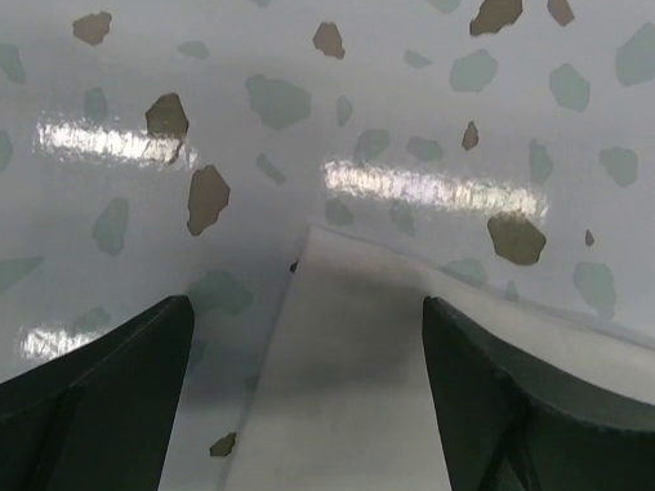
Operator: Give the depth of the point at (436, 169) relative to the camera. Measure in inches. Reply in plain English.
Robot: It's about 6.1 in away.
Operator: If I'm looking through this camera, how far away is the point at (289, 335), in inches? Reply in plain English.
Robot: Maybe 6.2 in.
Operator: Which is the far one, the point at (168, 151) or the point at (62, 423)? Reply in plain English.
Robot: I think the point at (168, 151).
Operator: Need depth of the point at (223, 88) from the camera. Measure in inches. Reply in plain English.
Robot: It's about 5.7 in away.
Operator: How far does the point at (228, 320) sit from the point at (168, 151), in inches? Reply in plain English.
Robot: Looks like 2.1 in.
Operator: What distance is the point at (228, 320) from the camera at, in inches? Reply in plain English.
Robot: About 6.1 in from the camera.
